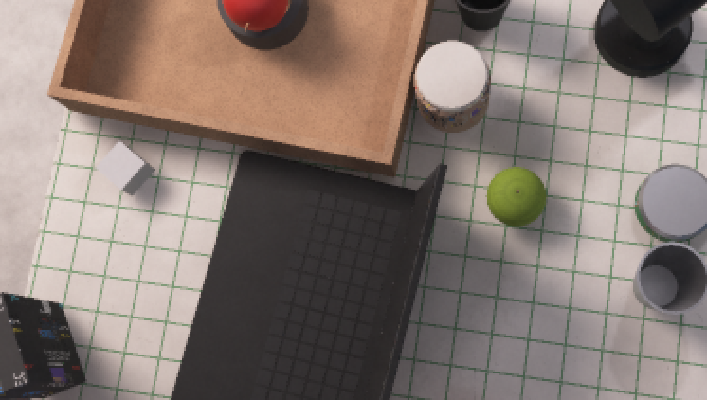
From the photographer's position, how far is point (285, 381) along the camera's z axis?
1199 mm

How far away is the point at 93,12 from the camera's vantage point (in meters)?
1.26

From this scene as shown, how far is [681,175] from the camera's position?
116.9 centimetres

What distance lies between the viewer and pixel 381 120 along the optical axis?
1.25 m

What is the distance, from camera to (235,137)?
1214 millimetres

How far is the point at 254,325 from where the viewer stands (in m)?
1.21

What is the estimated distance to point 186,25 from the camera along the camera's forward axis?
4.238ft

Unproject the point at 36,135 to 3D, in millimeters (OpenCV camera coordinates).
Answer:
(-659, -136, 2245)

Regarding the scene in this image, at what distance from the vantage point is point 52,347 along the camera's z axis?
1.17 m

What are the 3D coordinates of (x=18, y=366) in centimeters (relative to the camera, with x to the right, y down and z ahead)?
(-33.3, 16.5, 108.0)

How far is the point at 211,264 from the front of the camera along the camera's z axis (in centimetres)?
123.1

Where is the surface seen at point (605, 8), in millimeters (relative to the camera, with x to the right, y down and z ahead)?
(290, -220, 1209)
